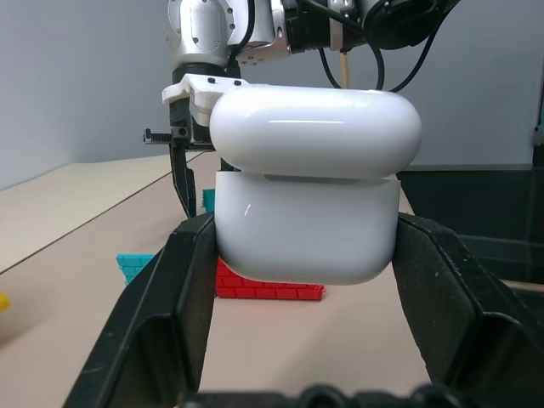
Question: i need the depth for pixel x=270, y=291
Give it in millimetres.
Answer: 212

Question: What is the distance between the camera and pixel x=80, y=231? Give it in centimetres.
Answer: 39.9

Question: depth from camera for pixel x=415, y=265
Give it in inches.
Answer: 3.2

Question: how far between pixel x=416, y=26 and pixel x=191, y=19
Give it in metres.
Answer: 0.194

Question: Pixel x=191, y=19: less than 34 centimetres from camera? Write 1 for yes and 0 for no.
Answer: 1

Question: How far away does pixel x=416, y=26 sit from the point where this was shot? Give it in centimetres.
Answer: 29.2

